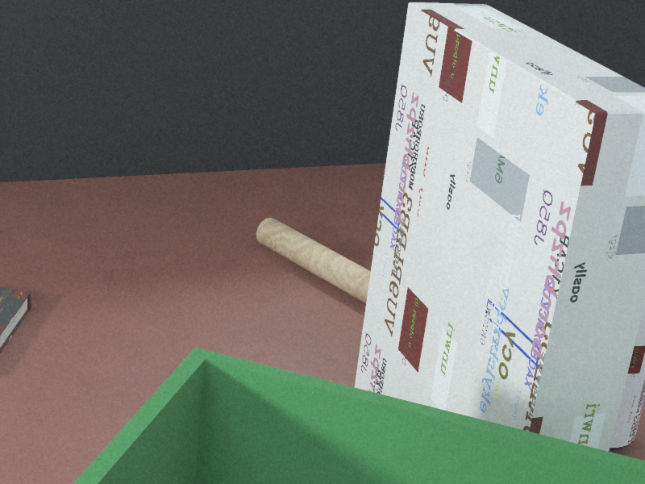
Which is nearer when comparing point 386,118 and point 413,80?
point 413,80

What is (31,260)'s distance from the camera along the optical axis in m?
1.01

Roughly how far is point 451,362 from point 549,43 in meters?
0.19

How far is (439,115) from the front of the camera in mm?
699

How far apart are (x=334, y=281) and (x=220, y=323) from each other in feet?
0.38

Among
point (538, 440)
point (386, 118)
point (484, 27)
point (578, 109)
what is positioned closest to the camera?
point (538, 440)

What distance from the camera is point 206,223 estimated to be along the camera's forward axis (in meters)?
1.12

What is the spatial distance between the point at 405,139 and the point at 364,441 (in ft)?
0.82

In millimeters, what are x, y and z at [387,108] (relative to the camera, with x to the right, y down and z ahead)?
(68, -141, 1304)

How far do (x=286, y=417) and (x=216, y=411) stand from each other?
0.03m

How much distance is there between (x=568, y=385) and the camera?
24.46 inches

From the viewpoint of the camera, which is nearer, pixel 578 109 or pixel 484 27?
pixel 578 109

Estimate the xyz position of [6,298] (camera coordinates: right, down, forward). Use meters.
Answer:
(-0.234, 0.042, 0.915)

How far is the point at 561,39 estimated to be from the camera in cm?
136.1

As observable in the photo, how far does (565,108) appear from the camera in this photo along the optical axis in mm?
580

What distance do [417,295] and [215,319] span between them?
10.31 inches

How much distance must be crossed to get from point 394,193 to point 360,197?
18.58 inches

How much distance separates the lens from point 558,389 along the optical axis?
620 mm

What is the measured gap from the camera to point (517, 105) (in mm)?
620

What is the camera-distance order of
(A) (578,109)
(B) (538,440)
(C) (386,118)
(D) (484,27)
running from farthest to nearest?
(C) (386,118) → (D) (484,27) → (A) (578,109) → (B) (538,440)

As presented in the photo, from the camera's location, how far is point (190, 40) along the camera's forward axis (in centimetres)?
118.1

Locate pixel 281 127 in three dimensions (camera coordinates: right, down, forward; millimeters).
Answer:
(-42, -117, 1260)
